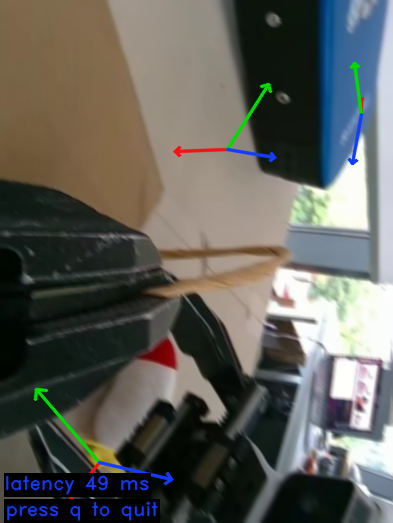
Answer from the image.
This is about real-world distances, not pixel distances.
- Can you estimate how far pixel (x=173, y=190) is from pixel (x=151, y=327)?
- Roughly 31.9 cm.
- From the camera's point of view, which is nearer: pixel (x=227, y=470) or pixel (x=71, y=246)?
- Pixel (x=71, y=246) is in front.
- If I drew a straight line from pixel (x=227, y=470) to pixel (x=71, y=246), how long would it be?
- I'd say 15.5 cm.
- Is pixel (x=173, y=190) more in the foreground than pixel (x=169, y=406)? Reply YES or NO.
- NO
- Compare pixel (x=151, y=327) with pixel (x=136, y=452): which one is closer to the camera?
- Pretty sure it's pixel (x=151, y=327).
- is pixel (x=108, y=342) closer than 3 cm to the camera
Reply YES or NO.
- NO
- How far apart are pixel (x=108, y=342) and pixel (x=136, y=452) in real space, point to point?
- My estimate is 15.2 cm.
